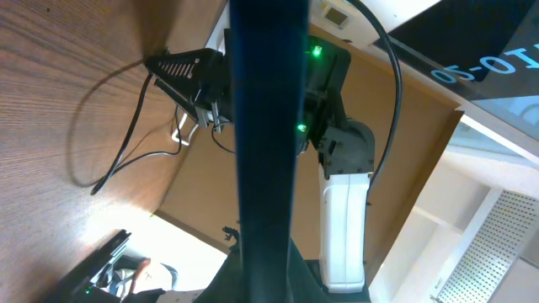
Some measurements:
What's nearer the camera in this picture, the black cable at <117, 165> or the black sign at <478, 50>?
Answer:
black cable
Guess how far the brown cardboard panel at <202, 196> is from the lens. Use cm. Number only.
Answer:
97.4
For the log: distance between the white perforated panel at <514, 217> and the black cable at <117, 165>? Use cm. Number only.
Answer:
251.6
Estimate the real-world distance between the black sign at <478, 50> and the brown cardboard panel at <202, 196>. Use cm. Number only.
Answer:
93.4
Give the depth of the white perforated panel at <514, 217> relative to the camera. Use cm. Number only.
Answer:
191.9
